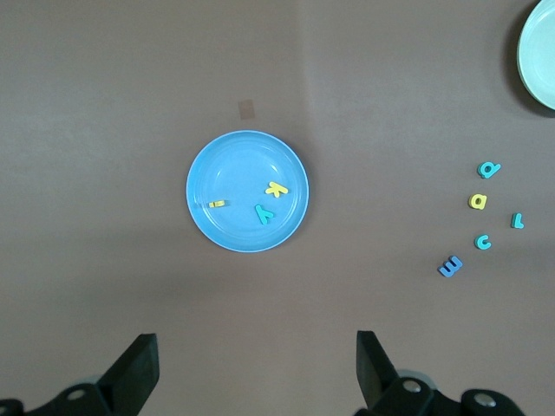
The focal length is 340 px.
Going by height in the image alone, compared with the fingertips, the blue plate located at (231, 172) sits higher.
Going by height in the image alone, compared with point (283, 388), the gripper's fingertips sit higher.
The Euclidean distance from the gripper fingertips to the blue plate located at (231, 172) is 42 cm.
